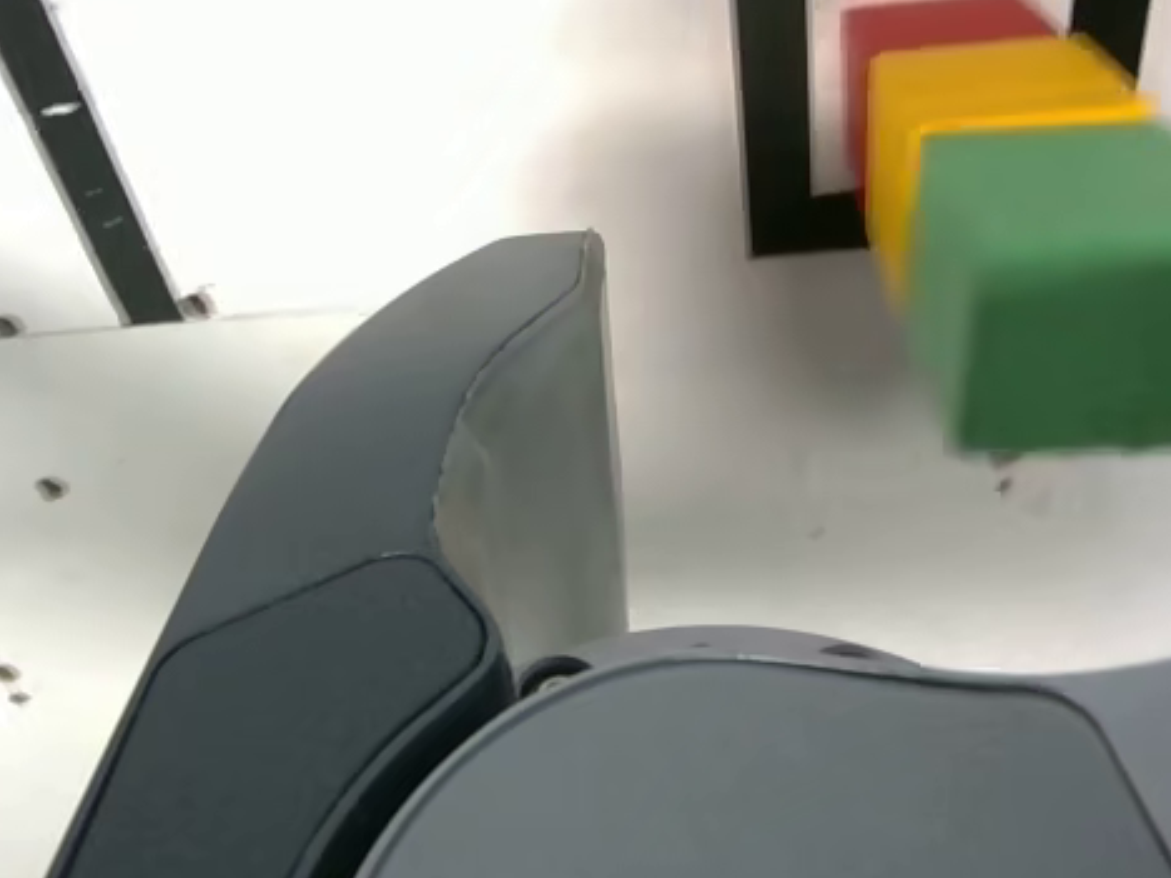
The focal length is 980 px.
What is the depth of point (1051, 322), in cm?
13.6
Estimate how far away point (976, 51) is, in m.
0.20
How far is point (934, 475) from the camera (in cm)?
30.9
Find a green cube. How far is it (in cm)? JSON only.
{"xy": [1092, 262], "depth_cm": 13.1}
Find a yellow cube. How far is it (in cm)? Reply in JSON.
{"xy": [1004, 86], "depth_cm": 17.8}
